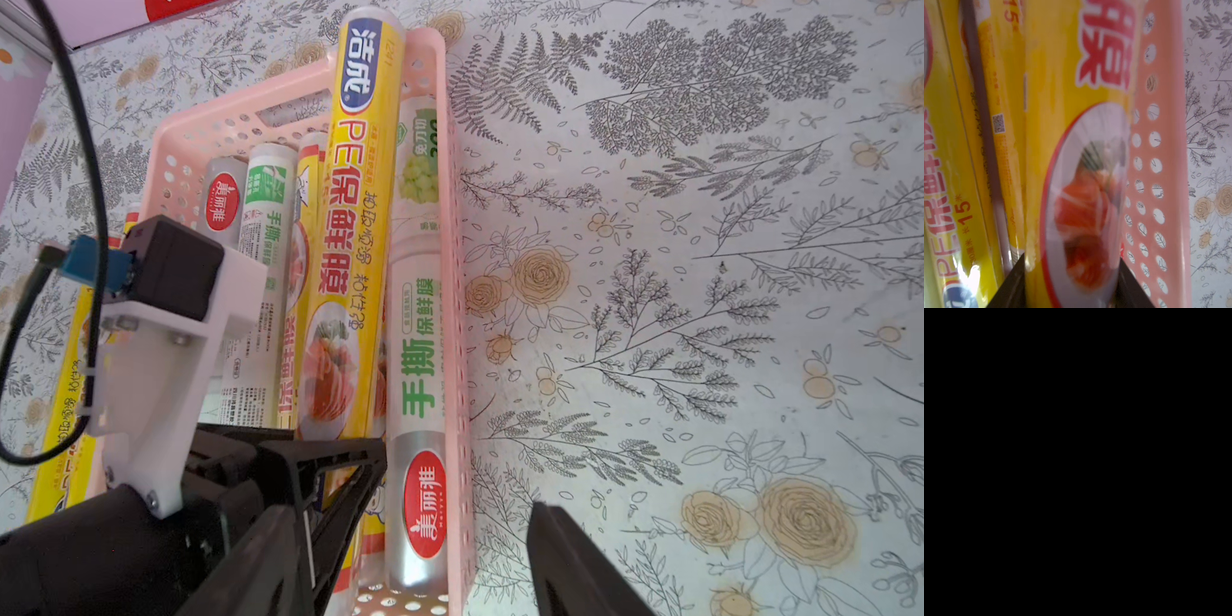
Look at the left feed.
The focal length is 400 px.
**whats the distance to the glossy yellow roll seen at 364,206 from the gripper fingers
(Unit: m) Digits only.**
0.166

